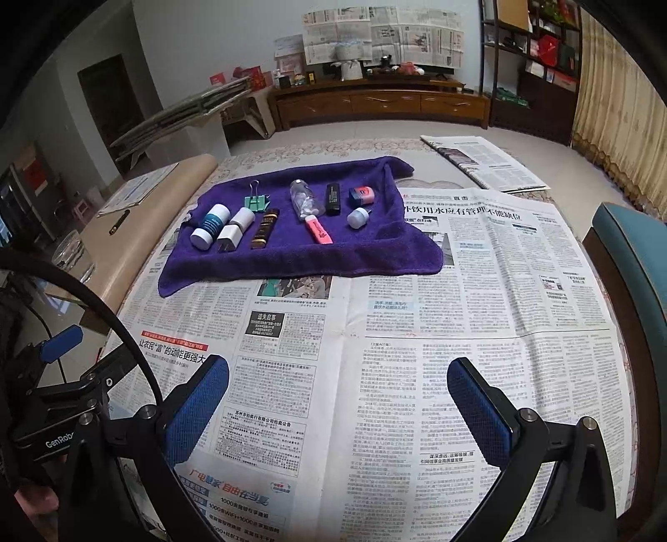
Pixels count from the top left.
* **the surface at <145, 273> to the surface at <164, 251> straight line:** 56 mm
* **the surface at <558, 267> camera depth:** 262 mm
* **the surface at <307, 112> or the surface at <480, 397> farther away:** the surface at <307, 112>
